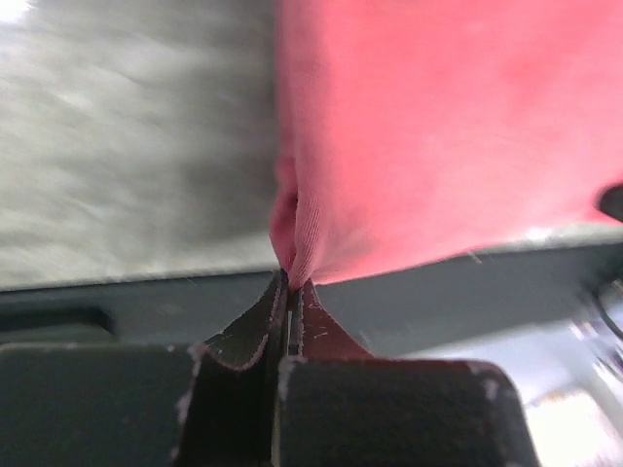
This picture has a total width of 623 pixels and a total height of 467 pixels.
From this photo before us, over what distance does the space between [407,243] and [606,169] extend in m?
0.126

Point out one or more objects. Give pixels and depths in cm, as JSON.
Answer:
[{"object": "cloth", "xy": [429, 137], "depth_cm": 15.8}]

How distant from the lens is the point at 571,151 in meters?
0.193

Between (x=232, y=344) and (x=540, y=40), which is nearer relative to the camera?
(x=232, y=344)

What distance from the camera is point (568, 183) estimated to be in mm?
210

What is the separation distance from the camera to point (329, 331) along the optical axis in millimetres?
88

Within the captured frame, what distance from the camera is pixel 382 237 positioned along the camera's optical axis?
18.5 centimetres

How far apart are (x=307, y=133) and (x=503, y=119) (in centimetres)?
9.0

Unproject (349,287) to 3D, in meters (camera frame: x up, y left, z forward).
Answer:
(-0.029, -0.023, 0.219)

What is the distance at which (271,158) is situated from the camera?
14.4 centimetres

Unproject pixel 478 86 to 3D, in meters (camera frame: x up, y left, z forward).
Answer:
(0.059, -0.066, 0.149)

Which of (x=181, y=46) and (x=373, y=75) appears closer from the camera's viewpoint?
(x=181, y=46)

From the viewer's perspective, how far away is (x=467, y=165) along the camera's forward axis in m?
0.176

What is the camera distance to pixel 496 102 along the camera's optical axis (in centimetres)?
15.7

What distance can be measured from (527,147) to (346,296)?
121mm

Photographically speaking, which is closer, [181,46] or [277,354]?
[277,354]

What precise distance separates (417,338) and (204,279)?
187mm

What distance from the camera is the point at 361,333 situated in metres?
0.255
